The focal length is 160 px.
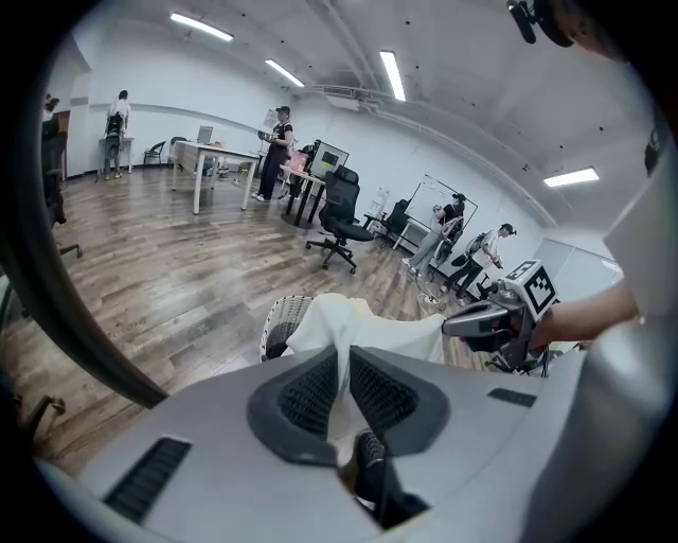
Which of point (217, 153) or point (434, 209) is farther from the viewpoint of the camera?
point (434, 209)

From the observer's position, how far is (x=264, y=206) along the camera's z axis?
96.49 inches

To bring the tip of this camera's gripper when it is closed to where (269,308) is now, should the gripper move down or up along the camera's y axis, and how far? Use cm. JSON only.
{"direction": "down", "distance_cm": 19.3}

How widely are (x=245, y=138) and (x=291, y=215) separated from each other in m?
3.68

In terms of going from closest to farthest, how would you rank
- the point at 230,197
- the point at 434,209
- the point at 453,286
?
1. the point at 230,197
2. the point at 434,209
3. the point at 453,286

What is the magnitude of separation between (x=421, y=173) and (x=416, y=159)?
0.36 metres

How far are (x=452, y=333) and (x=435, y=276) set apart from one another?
146.57 inches

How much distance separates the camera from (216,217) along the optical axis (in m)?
1.55

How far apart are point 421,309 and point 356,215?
3027 mm

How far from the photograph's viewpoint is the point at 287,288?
1.19 m

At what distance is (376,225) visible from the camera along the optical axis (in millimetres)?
3839

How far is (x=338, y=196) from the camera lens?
181.7 cm

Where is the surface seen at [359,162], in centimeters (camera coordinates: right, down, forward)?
(51.8, -278.9, 366.2)

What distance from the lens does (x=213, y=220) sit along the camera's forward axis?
149.0 centimetres

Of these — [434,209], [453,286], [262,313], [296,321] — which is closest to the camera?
[296,321]

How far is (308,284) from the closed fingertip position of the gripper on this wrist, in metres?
1.26

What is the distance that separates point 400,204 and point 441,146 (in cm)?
175.0

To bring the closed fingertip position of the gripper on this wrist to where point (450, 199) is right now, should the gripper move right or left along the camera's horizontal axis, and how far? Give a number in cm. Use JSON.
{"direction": "right", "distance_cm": 206.2}

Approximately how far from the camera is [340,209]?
73.37 inches

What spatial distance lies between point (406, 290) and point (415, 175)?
2923mm

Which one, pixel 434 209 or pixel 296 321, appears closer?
pixel 296 321

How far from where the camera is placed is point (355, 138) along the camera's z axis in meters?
3.50

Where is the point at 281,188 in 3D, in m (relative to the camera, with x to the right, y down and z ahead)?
(-1.630, -2.297, 4.028)

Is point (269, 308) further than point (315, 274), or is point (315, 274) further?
point (315, 274)

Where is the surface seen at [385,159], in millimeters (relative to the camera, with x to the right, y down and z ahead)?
(1123, -2742, 3406)

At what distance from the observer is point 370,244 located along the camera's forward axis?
303.8cm

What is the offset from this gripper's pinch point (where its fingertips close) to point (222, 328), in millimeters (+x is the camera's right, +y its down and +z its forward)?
(-639, 261, 614)
